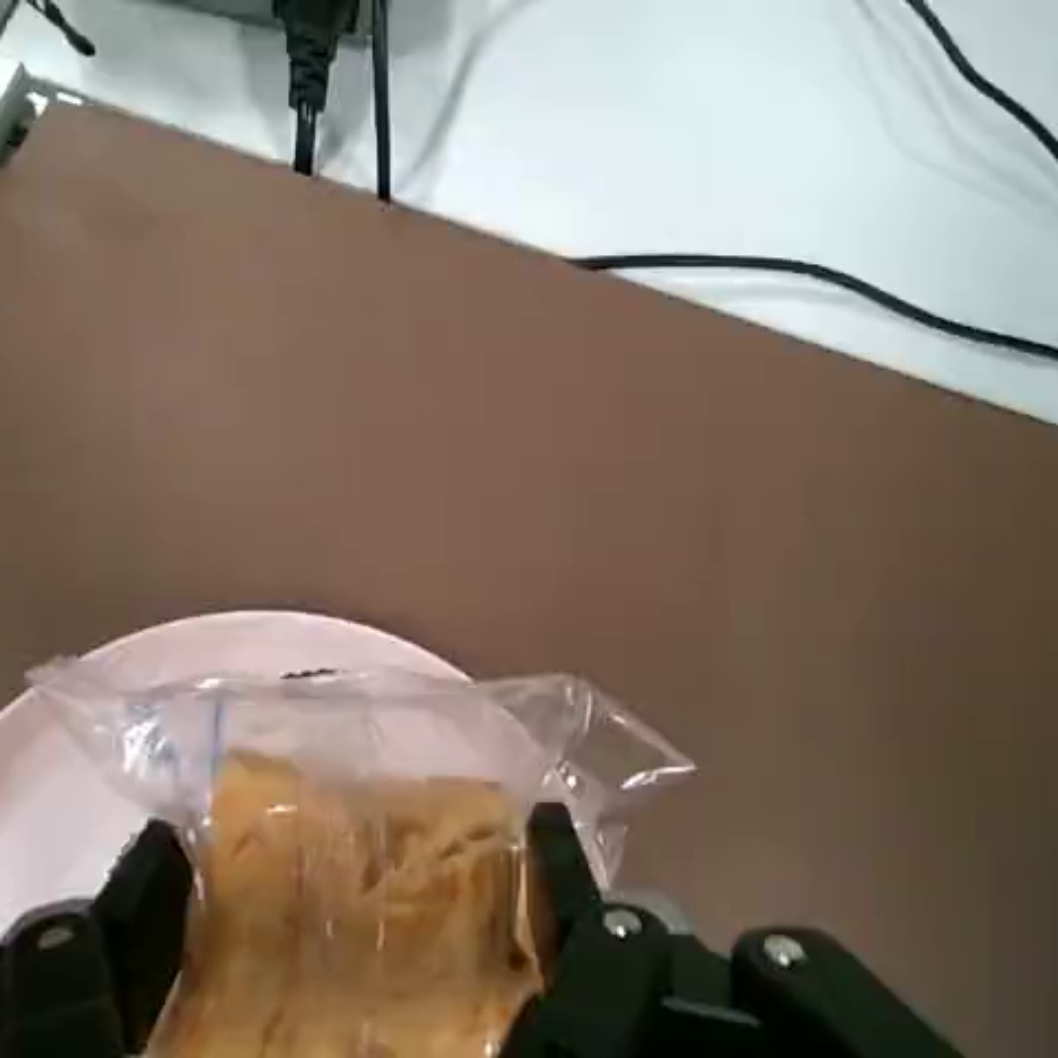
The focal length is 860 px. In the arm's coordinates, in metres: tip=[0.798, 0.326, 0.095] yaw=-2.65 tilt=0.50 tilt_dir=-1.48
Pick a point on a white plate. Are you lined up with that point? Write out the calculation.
White plate: pixel (16, 772)
Spot straight below the gripper: (368, 831)
Offset right in the picture ~ -0.081 m
Offset up in the picture ~ 0.015 m
Picture right, in the arm's axes = (cos(yaw), sin(yaw)) = (cos(-2.65), sin(-2.65)) = (-0.882, -0.472)
Picture up, in the arm's axes = (-sin(yaw), cos(yaw)) = (0.472, -0.882)
Move = offset right * picture right + offset up * picture up = -0.081 * (-0.882, -0.472) + 0.015 * (0.472, -0.882) = (0.079, 0.025) m
New position = tip + move = (0.798, 0.326) + (0.079, 0.025) = (0.877, 0.351) m
Length of the move = sqrt(0.079**2 + 0.025**2) = 0.083 m
Lined up (within 0.02 m)? 0.083 >= 0.02, so no
